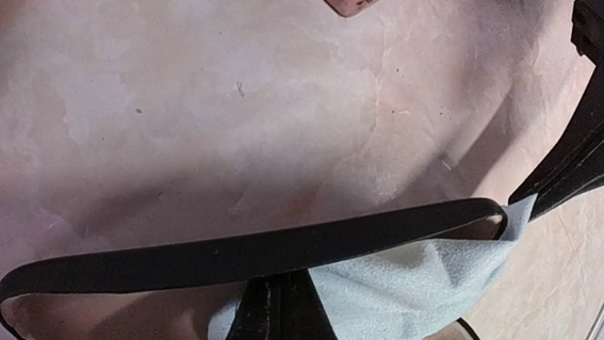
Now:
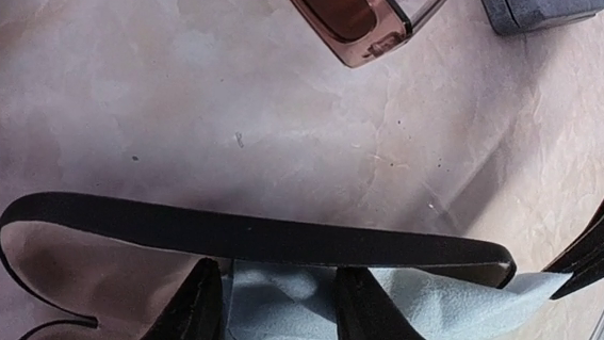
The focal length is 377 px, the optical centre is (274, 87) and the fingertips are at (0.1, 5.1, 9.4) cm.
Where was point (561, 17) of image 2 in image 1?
out of view
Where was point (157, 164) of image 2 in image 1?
[160, 115]
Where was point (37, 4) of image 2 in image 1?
out of view
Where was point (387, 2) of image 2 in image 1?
out of view
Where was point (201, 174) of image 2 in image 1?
[204, 123]
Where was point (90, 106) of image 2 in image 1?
[93, 63]
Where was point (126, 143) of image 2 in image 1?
[129, 95]
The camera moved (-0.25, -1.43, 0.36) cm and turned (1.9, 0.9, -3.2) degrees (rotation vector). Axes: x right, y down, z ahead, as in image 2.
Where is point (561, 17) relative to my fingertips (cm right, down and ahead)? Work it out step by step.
In image 1: out of view, so can't triangulate
Depth by eye ≈ 17.9 cm
Right of the camera ≈ 17.4 cm
Down from the camera ≈ -4.2 cm
From the fingertips = (right, down, depth) − fingertips = (17.4, -4.2, 17.9) − (0.1, 5.1, 9.4) = (17.3, -9.3, 8.5) cm
Would closing now pinch that exact spot? no
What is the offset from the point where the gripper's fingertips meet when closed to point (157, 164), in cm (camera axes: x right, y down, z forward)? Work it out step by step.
In image 1: (160, 115)
Lens distortion: small
Without the rotation = (160, 115) rotated by (-1.9, -0.9, 3.2) degrees = (151, 121)
Parallax in y = 121 − 164 = -43 px
Pixels from centre = 121 − 87 = 34 px
Depth = (focal length × move down − pixels from centre × move ahead) / parallax = (377 × (-1.43) − 34 × 0.36) / (-43) = (-539.11 − 12.24) / (-43) = -551.35 / (-43) = 12.8 cm
Right of the camera ≈ -4.2 cm
Down from the camera ≈ 2.8 cm
From the fingertips = (right, down, depth) − fingertips = (-4.2, 2.8, 12.8) − (0.1, 5.1, 9.4) = (-4.3, -2.3, 3.4) cm
Would closing now pinch that exact spot? no
